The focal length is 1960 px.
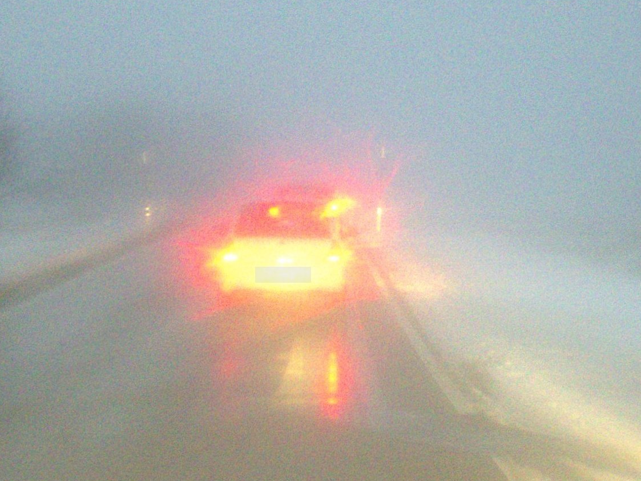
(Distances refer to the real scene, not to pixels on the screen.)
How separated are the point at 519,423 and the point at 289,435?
1.86 meters

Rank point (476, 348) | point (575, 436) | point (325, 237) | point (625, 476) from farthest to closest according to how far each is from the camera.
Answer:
point (325, 237)
point (476, 348)
point (575, 436)
point (625, 476)

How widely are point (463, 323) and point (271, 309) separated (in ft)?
8.15

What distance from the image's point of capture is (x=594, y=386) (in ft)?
47.2

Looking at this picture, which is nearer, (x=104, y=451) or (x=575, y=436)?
(x=104, y=451)

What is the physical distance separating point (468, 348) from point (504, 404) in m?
5.16

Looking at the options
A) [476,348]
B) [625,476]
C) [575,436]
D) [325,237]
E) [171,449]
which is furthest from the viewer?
[325,237]

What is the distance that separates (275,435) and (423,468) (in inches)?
60.2

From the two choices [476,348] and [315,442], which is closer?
[315,442]

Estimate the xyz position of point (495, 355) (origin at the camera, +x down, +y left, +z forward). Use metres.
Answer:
(1.05, -1.62, 18.10)

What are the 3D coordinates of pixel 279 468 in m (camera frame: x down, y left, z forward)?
(1.23, 0.22, 10.62)

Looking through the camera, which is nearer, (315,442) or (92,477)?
(92,477)

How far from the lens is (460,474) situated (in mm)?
10399

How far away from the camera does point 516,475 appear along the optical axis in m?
10.4

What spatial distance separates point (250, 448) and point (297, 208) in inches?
503

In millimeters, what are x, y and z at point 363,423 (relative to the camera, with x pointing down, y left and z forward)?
(1191, -285, 12883)

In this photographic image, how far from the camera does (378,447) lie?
11611 millimetres

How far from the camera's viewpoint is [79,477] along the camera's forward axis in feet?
32.6

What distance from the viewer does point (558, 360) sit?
16.5 meters

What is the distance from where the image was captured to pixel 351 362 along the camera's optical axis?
78.1 feet

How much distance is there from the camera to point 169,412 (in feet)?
43.8

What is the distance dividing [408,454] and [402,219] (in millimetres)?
44822

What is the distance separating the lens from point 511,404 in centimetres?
1406
